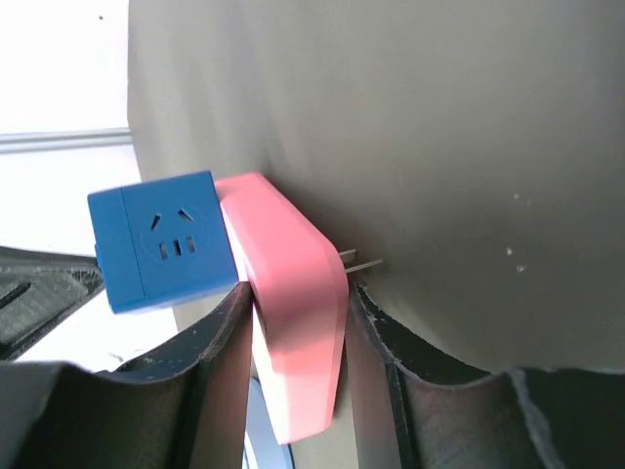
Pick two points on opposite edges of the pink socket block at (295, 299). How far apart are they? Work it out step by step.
True span: about 13.2 cm
Endpoints: (270, 184), (324, 429)
Span in the image = sqrt((324 - 270)^2 + (429 - 184)^2) = 251 px
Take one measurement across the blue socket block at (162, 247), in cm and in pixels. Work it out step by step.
True span: about 6.1 cm
Endpoints: (149, 183), (175, 303)
Span in the image = sqrt((175 - 149)^2 + (303 - 183)^2) = 123 px
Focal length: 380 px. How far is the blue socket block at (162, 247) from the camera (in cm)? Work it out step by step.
Distance from the camera = focal length * true span / span in the image = 380 * 6.1 / 123 = 18.8 cm
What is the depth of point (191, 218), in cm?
18.8
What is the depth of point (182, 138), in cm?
40.9
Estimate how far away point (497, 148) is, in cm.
10.0
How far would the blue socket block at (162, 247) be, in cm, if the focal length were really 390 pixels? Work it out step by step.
Distance from the camera = focal length * true span / span in the image = 390 * 6.1 / 123 = 19.3 cm
